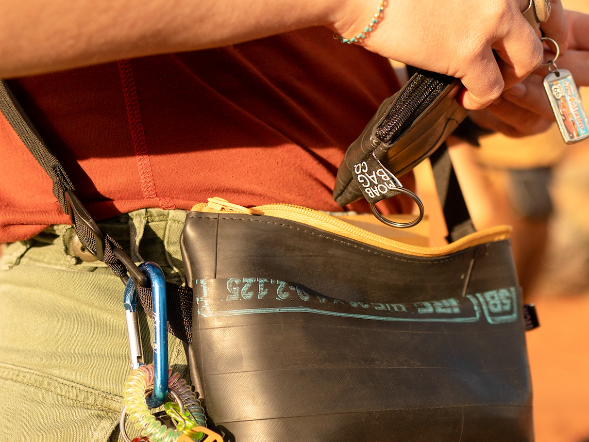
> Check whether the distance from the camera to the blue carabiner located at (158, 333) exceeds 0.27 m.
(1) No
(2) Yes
2
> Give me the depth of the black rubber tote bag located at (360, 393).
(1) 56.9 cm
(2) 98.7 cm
1
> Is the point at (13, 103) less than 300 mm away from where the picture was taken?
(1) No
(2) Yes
1
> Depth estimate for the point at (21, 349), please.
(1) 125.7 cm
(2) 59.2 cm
2
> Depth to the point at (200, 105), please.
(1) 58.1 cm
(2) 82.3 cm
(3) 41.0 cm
1
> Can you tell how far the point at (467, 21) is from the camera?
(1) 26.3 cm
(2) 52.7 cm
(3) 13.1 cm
2
